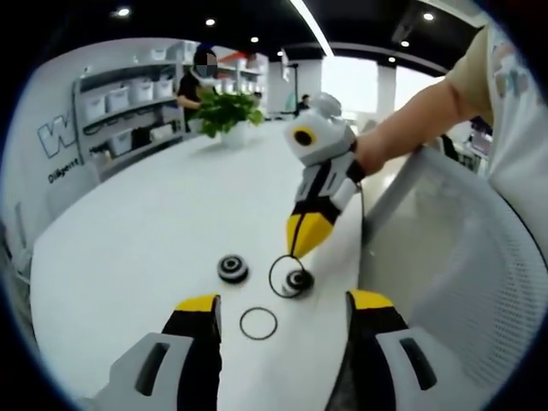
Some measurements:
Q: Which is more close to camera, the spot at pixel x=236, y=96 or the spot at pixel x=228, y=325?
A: The spot at pixel x=228, y=325.
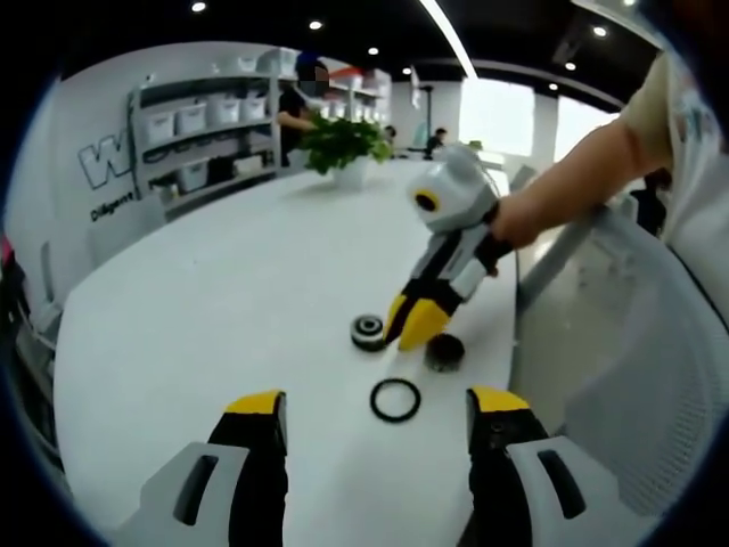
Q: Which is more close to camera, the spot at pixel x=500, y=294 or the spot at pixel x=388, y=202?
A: The spot at pixel x=500, y=294.
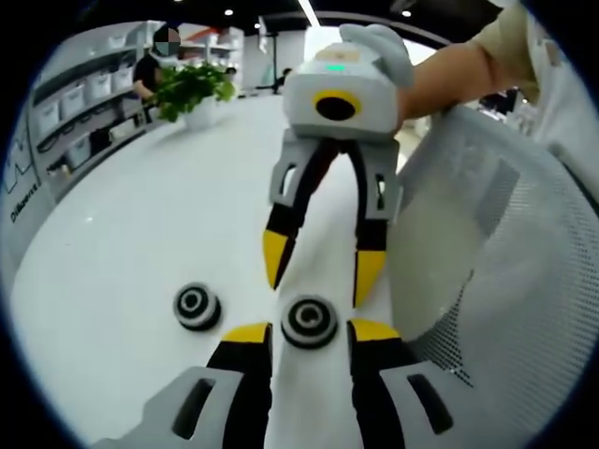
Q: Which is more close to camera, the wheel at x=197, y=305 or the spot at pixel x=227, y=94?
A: The wheel at x=197, y=305.
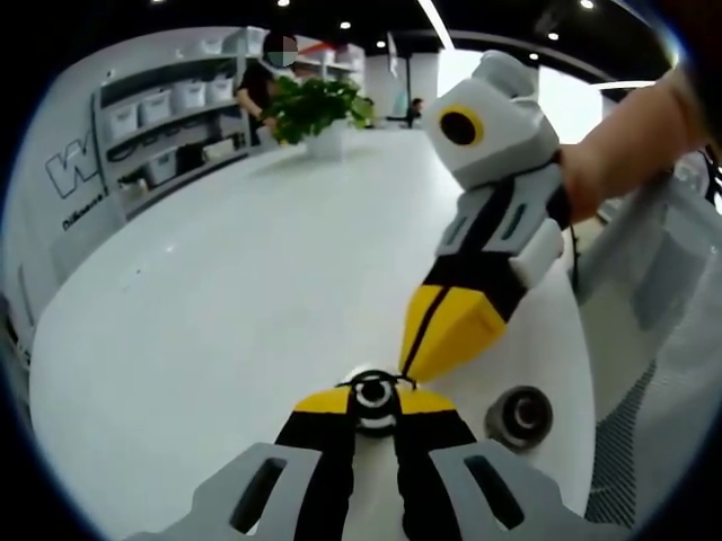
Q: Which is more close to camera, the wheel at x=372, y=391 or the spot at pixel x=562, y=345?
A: The wheel at x=372, y=391.
